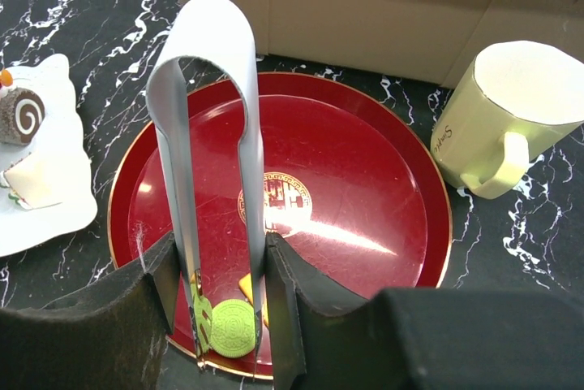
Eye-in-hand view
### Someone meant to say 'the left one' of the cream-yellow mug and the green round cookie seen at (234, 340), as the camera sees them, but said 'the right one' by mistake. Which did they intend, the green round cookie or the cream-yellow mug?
The green round cookie.

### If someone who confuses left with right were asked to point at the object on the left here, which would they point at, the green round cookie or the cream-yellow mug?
The cream-yellow mug.

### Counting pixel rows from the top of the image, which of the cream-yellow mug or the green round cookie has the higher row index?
The green round cookie.

